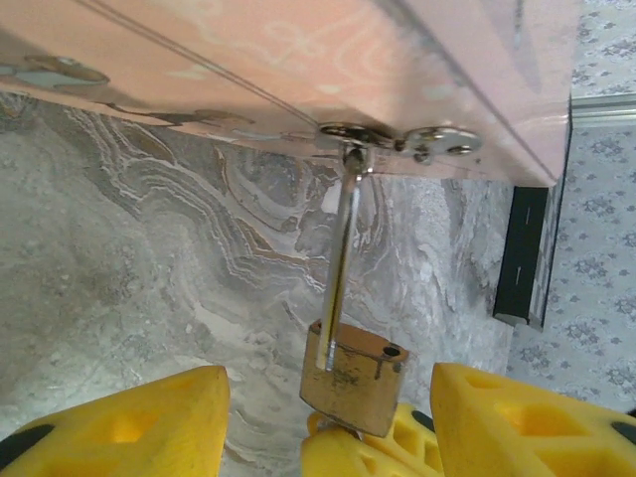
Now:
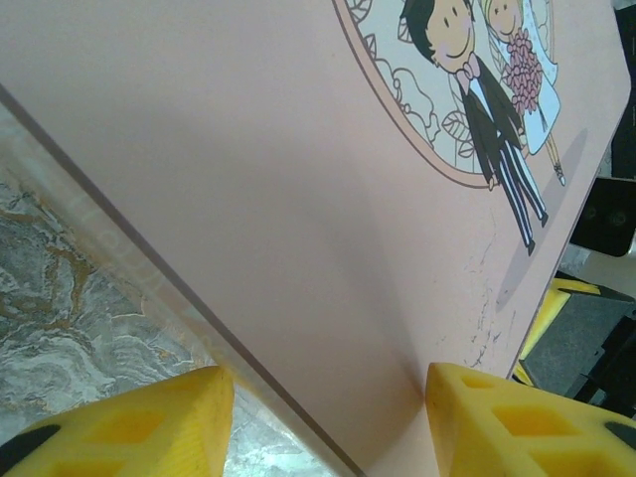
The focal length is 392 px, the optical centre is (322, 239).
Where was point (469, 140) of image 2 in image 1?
out of view
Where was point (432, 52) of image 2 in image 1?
out of view
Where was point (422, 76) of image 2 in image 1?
out of view
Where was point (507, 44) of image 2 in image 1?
out of view
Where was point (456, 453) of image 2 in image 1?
on the gripper
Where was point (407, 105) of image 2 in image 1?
out of view
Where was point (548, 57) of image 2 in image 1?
out of view
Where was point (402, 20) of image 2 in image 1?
out of view
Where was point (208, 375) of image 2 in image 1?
on the gripper
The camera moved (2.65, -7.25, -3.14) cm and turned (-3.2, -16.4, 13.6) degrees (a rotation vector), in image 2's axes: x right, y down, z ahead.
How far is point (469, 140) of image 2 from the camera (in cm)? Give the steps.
In image 1: out of view, so can't triangulate
Depth by eye ~ 11.0 cm
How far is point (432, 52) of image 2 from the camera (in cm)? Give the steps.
In image 1: out of view, so can't triangulate
Depth by eye ~ 10.0 cm
